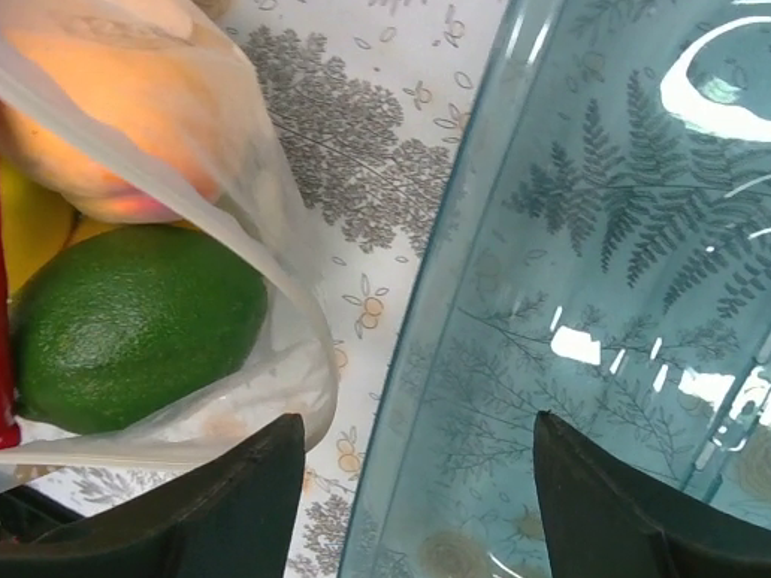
Should an alarm that triggers when the lime is right of the gripper in the camera view stay silent? Return JSON. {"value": "yes"}
Is the lime most distant from the right or left edge of the photo? Return JSON. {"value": "right"}
